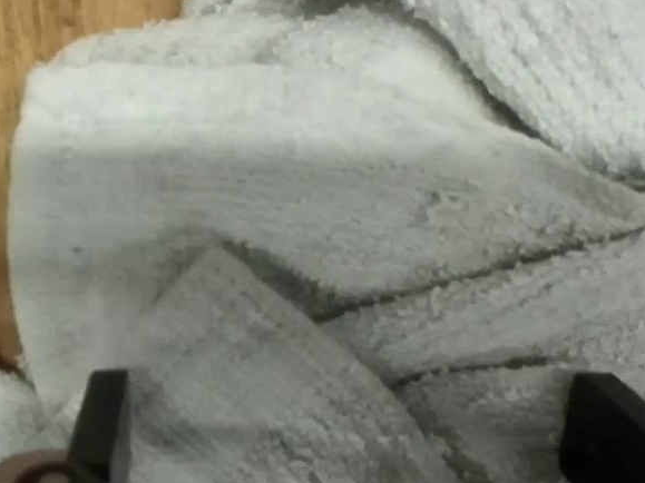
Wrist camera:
**Question:** Say how far the crumpled white cloth seen at x=383, y=239 is from the surface at x=521, y=26. Give it in millimeters. Roughly is fine. Answer in JSON.
**Answer:** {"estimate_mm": 45}

**Question:** Straight-line distance, the surface at x=414, y=220 to the surface at x=211, y=117 (millimeters)? Roughly is fine. Answer in JSON.
**Answer:** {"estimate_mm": 43}

**Question:** Find the depth of the crumpled white cloth seen at x=383, y=239. Give it in millimeters. Roughly is fine. Answer in JSON.
**Answer:** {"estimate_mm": 160}

**Question:** What's the spatial distance between the surface at x=153, y=87 and the surface at x=394, y=144 (millimeters)? Roughly is fine. Answer in JSON.
**Answer:** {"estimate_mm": 46}

